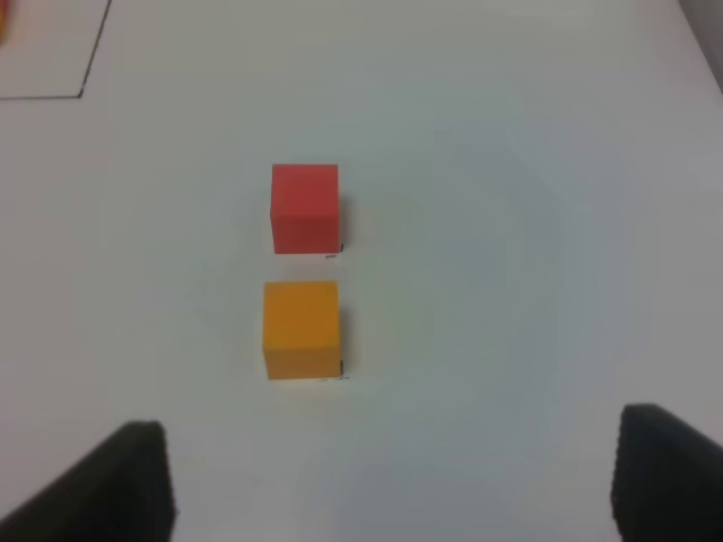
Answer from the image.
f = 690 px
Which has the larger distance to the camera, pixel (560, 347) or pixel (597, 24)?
Pixel (597, 24)

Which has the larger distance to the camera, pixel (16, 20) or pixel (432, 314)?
Pixel (16, 20)

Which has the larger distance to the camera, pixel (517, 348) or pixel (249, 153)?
Pixel (249, 153)

